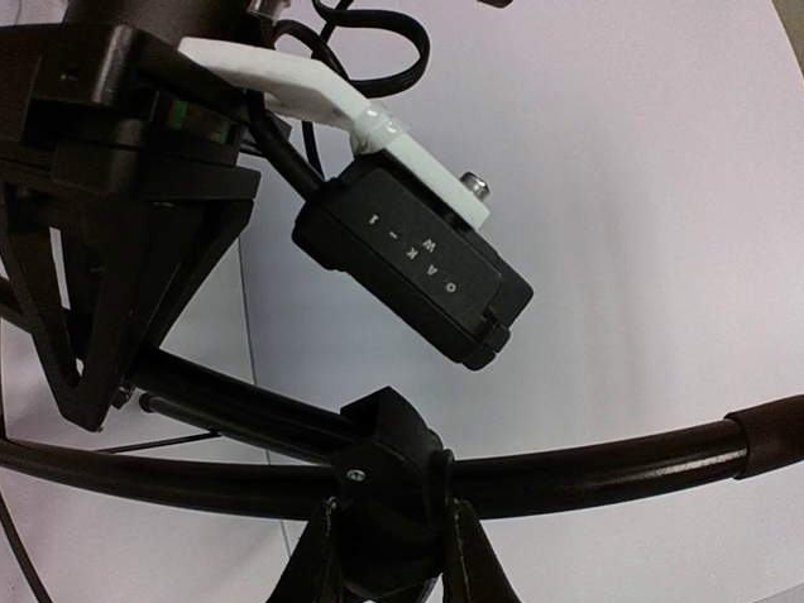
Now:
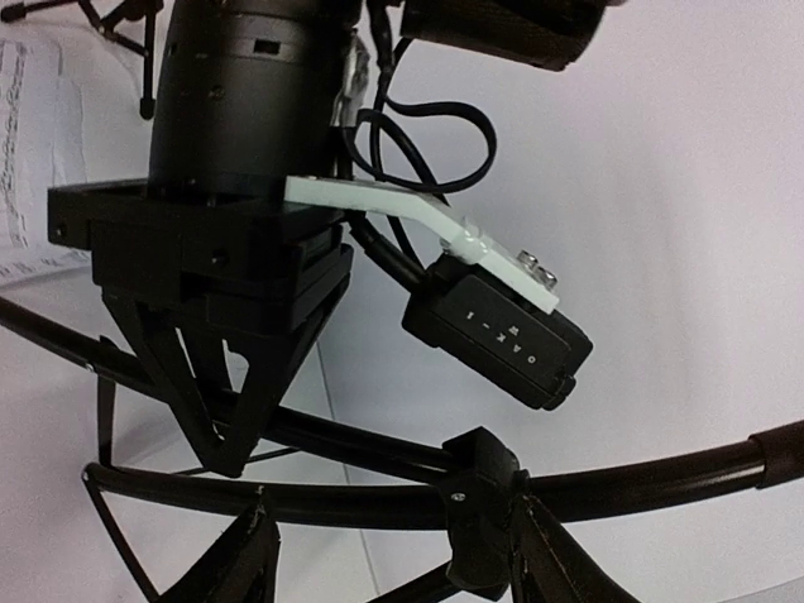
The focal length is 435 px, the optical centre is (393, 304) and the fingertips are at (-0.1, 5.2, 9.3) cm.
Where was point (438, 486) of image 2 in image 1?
[332, 460]
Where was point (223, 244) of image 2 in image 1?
[78, 63]
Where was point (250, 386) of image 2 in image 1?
[104, 294]
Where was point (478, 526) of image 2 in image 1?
[383, 516]
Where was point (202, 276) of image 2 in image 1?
[53, 107]
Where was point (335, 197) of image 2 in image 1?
[230, 58]
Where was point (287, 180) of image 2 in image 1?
[184, 39]
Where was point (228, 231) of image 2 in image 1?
[87, 48]
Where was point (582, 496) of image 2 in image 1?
[521, 484]
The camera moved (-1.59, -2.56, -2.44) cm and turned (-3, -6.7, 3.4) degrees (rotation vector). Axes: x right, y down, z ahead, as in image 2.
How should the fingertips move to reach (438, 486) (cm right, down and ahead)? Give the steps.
Match in image 1: (332, 460)
Lens distortion: too large to triangulate
Depth: about 13.4 cm
Right of the camera: about 1.5 cm
Down from the camera: about 6.0 cm
From the fingertips = (right, down, depth) - fingertips = (1.5, 6.0, 13.4) - (-0.1, 5.2, 9.3) = (1.6, 0.8, 4.1) cm
If I closed now, would that point be between the fingertips? no
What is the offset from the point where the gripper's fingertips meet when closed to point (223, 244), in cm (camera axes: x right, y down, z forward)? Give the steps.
Match in image 1: (78, 63)
Lens distortion: too large to triangulate
Depth: about 7.8 cm
Right of the camera = (x - centre x) * depth / focal length = (223 - 393) * 7.8 / 435 = -3.0 cm
Down from the camera = (y - centre y) * depth / focal length = (244 - 304) * 7.8 / 435 = -1.1 cm
From the fingertips = (right, down, depth) - fingertips = (-3.0, -1.1, 7.8) - (-0.1, 5.2, 9.3) = (-2.9, -6.3, -1.5) cm
If I closed now, would that point be between the fingertips? no
